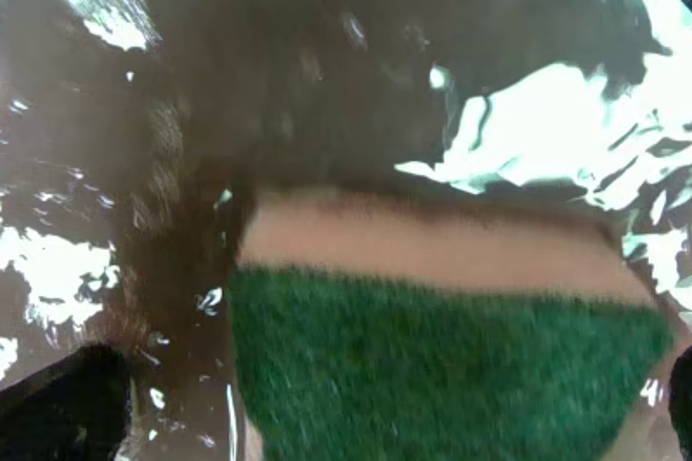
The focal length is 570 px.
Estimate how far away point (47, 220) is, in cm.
8.8
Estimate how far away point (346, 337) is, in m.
0.086
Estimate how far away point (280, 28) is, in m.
0.084
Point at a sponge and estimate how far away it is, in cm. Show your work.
Position in the image: (441, 363)
Endpoints: (233, 334), (672, 334)
Apparent size = 672 - 233 = 439 px
Physical size ≈ 7.2 cm
Distance from the camera = focal length * physical size / apparent size = 570 * 7.2 / 439 = 9.3 cm
